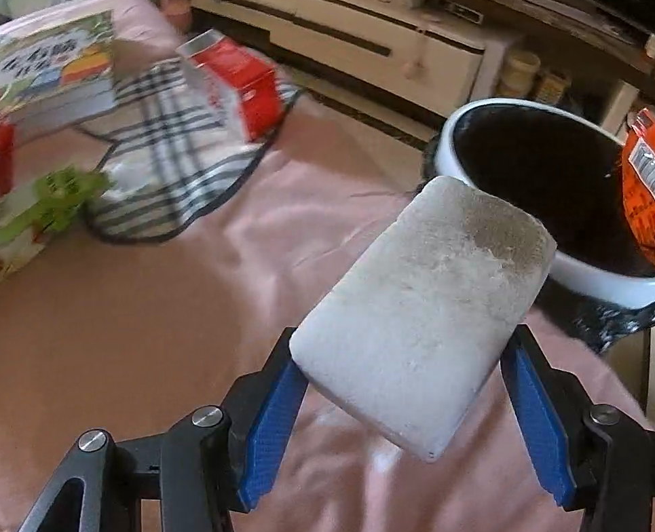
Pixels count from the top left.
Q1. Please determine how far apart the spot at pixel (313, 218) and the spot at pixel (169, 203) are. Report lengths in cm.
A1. ~8.9 cm

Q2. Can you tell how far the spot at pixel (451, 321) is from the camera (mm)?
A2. ~106 mm

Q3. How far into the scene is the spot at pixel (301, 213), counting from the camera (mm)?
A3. ~239 mm

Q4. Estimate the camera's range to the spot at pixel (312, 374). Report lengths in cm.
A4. ~10.6 cm

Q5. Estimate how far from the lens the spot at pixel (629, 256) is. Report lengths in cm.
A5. ~28.1 cm

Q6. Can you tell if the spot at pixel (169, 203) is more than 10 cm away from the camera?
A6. yes

